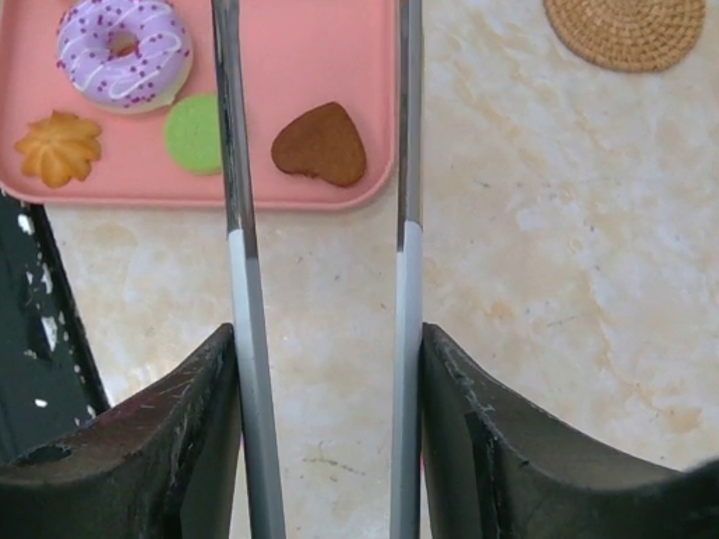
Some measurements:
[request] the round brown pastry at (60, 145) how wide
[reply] 3.6 cm.
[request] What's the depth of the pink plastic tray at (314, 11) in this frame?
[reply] 35.1 cm.
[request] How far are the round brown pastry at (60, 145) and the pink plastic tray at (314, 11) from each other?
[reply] 16.0 cm.
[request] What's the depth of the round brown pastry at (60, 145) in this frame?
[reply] 32.0 cm.
